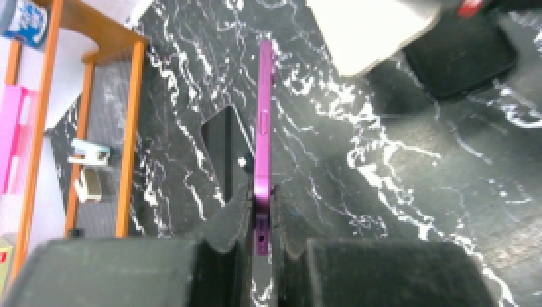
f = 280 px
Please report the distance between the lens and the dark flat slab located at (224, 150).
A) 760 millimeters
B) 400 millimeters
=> B)
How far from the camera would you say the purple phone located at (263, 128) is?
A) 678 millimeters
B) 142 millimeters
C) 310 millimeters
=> B)
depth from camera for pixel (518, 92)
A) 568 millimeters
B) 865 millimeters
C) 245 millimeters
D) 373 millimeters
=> C)
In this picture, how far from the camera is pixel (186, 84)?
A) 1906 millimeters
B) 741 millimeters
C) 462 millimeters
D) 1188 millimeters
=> C)
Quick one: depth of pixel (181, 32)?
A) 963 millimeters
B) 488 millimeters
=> B)
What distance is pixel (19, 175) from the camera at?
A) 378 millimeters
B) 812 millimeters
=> A)
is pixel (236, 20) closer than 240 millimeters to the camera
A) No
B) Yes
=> A)
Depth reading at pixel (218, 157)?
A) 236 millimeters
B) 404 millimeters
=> B)
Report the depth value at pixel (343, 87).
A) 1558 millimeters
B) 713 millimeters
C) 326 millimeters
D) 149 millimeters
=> C)
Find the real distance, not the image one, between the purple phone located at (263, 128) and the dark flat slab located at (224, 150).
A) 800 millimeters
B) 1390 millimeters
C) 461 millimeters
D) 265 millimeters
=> D)
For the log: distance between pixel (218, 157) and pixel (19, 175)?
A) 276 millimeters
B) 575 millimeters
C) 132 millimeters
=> A)
